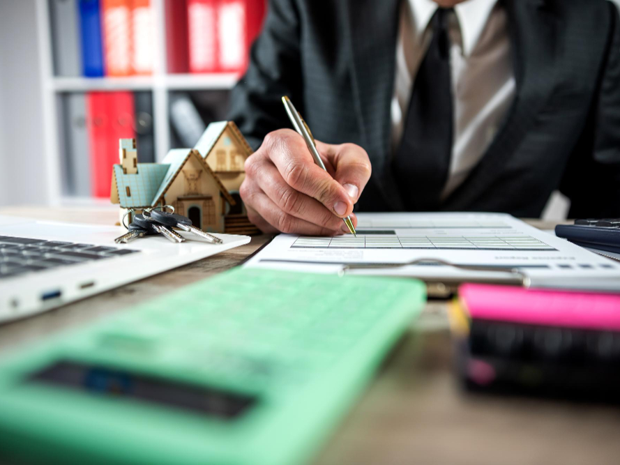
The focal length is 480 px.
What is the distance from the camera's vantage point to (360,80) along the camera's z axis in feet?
3.36

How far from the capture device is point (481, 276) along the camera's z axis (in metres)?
0.35

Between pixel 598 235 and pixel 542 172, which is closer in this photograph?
pixel 598 235

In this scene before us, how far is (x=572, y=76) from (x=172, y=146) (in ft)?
4.28

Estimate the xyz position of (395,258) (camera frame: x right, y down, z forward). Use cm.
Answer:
(7, 2, 42)

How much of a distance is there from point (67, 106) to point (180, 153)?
4.71 feet

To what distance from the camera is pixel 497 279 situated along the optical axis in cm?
35

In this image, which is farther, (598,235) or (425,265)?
(598,235)

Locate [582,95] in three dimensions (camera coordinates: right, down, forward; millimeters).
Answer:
(612, -308, 1065)

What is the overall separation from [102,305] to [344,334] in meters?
0.18

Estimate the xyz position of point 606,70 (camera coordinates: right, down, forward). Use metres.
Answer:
(0.70, -0.38, 1.11)

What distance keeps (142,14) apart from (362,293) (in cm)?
165

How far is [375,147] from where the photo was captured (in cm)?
101

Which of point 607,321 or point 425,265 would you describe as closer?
point 607,321

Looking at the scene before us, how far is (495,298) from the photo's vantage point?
244 millimetres

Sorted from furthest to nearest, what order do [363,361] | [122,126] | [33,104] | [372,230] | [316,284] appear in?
1. [33,104]
2. [122,126]
3. [372,230]
4. [316,284]
5. [363,361]

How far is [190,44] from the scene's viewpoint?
1656 millimetres

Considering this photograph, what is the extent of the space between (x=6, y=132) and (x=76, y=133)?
741 millimetres

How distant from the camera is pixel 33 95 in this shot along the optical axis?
2216mm

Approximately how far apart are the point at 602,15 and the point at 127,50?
4.74 ft

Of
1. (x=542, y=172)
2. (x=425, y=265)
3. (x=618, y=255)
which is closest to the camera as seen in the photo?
(x=425, y=265)

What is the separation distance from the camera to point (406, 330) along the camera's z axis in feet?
0.93

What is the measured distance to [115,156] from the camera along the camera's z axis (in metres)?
1.72
